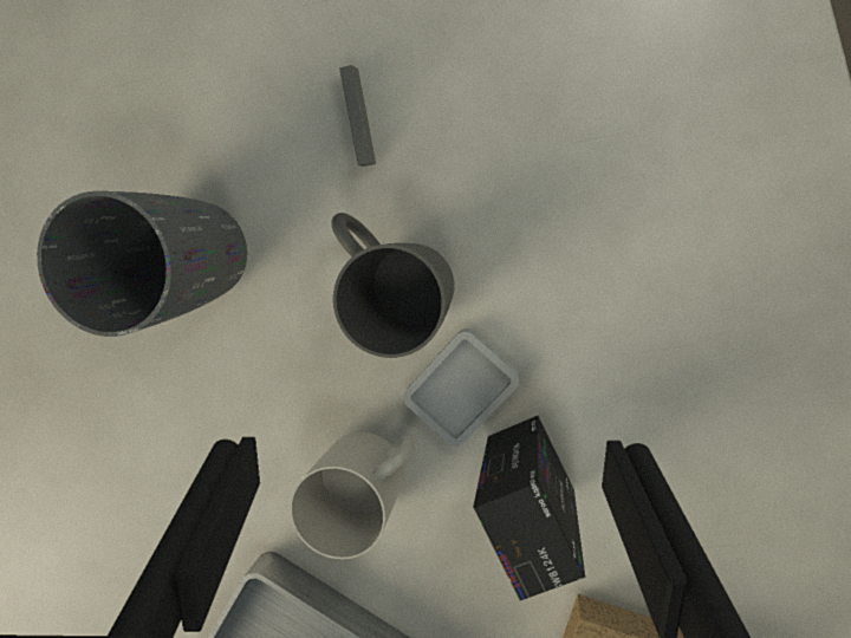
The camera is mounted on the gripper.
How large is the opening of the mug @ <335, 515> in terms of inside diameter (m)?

approximately 0.069 m

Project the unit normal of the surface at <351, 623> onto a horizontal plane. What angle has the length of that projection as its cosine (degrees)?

approximately 0°

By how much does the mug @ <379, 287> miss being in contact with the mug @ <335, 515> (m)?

approximately 0.076 m

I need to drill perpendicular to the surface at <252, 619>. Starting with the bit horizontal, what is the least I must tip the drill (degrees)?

approximately 90°

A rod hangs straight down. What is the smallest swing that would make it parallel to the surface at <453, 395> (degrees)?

approximately 90°

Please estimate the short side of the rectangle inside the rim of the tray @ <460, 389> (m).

approximately 0.050 m

